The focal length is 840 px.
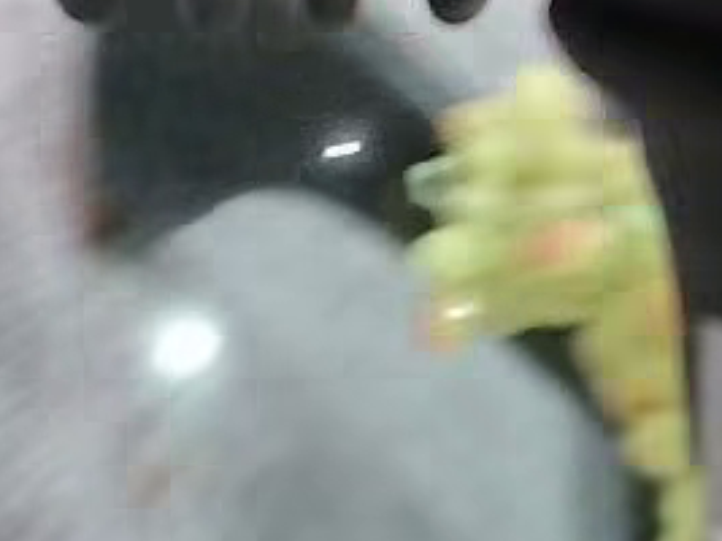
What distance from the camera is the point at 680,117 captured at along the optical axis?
55 millimetres

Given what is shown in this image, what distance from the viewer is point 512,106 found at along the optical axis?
322mm

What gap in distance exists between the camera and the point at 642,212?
0.312 m

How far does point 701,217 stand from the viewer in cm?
8.3
